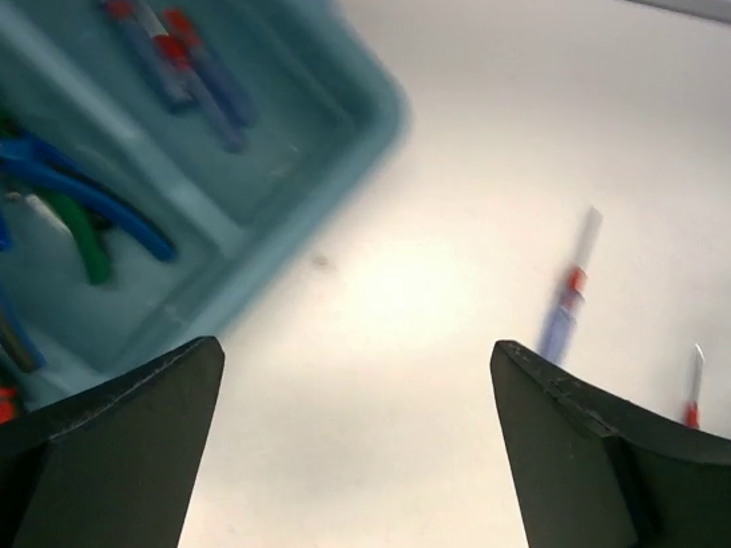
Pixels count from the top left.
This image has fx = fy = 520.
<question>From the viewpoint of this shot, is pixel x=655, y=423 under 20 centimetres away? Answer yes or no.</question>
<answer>yes</answer>
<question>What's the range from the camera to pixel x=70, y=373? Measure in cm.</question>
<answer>Looks like 29.1 centimetres.</answer>
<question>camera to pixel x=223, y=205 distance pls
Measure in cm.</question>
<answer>35.9 centimetres.</answer>
